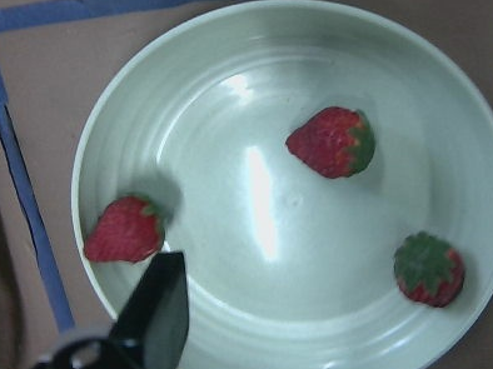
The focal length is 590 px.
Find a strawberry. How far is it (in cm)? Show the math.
Pixel: (335, 143)
Edges: (309, 165), (367, 120)
Apparent span = sqrt((367 - 309)^2 + (165 - 120)^2) = 73 px
Physical span: about 3.2 cm
Distance = focal length * physical span / apparent span = 590 * 3.2 / 73 = 25.9 cm
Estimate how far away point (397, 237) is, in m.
0.280
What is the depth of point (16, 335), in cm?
31.5
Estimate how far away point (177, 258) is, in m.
0.139
